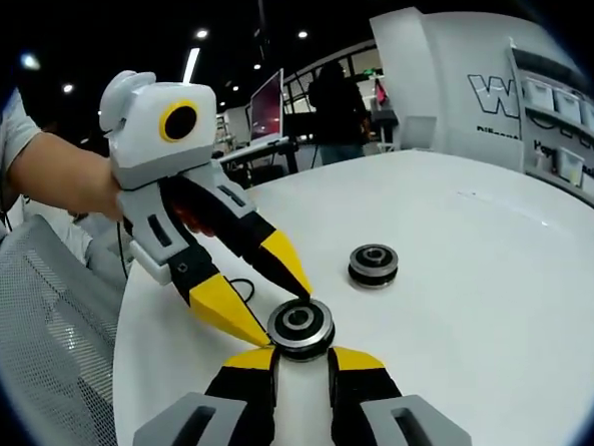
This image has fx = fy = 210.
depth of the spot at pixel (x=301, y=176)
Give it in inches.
24.1 inches

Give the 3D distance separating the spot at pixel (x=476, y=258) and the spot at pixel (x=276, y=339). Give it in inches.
8.1 inches

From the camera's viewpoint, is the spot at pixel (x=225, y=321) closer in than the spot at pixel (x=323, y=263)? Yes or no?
Yes

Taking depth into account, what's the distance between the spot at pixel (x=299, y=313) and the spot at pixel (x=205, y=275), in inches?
2.5 inches

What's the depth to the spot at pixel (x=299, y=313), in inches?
4.9 inches

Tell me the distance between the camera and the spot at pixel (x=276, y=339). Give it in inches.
4.4 inches

